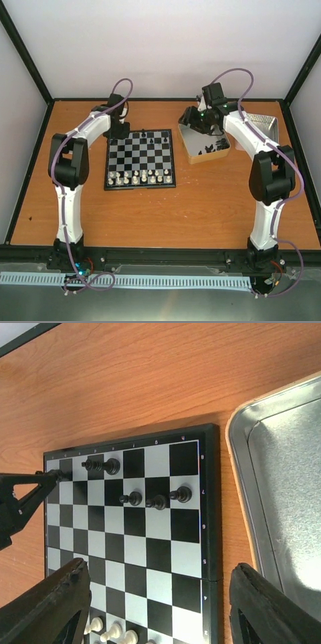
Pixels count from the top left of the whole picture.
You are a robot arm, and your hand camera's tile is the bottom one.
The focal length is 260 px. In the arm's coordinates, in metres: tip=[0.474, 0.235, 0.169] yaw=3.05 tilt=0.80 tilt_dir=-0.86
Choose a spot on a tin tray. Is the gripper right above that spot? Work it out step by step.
Tin tray: pixel (306, 489)
Going straight down, the gripper lands at: (254, 534)
Offset right in the picture ≈ 0.025 m
Offset up in the picture ≈ 0.030 m
Picture right, in the arm's axes = (cos(yaw), sin(yaw)) = (cos(3.05), sin(3.05)) = (-0.996, 0.091)
Picture up, in the arm's axes = (-sin(yaw), cos(yaw)) = (-0.091, -0.996)
Move = offset right × picture right + offset up × picture up = 0.025 × (-0.996, 0.091) + 0.030 × (-0.091, -0.996) = (-0.028, -0.028) m
Target = tip + move = (0.474, 0.235) + (-0.028, -0.028) = (0.446, 0.207) m
Distance to move = √((-0.028)² + (-0.028)²) = 0.040 m
Lined up (within 0.02 m)? 0.040 ≥ 0.02, so no
